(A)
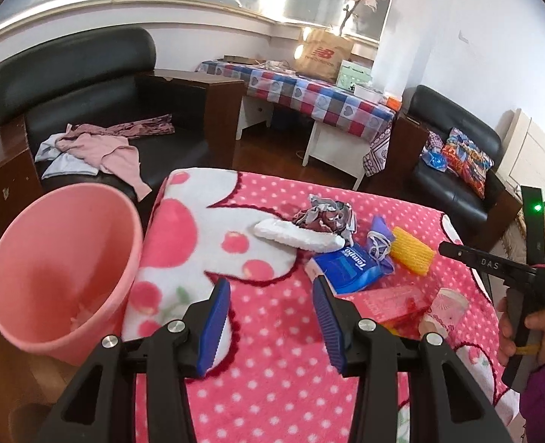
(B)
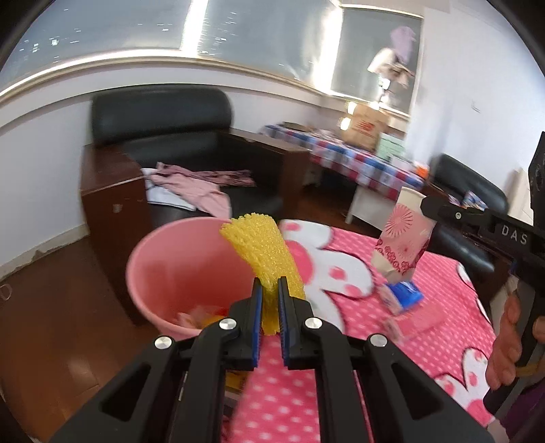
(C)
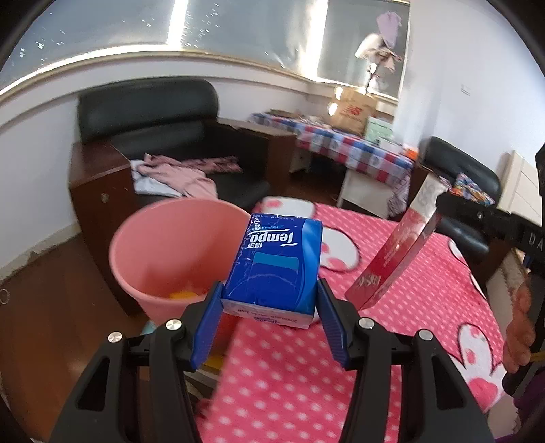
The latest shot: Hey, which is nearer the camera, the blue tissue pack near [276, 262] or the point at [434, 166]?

The blue tissue pack near [276, 262].

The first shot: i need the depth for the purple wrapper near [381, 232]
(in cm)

28.0 centimetres.

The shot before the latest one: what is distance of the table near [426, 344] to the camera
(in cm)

23.1 centimetres.

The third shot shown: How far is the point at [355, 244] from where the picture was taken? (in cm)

36.8 centimetres.

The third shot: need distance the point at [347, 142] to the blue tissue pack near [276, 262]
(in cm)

135.3 centimetres.

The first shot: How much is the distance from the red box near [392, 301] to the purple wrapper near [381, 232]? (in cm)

10.7 centimetres.

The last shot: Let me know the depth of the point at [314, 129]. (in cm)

132.7 centimetres.

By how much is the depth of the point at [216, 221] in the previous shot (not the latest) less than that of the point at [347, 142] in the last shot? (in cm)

86.9 centimetres.

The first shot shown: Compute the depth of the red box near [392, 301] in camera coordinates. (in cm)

19.9 centimetres.

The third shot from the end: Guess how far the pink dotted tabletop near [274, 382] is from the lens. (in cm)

15.7 centimetres.

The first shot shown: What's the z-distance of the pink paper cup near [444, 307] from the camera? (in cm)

20.1 centimetres.

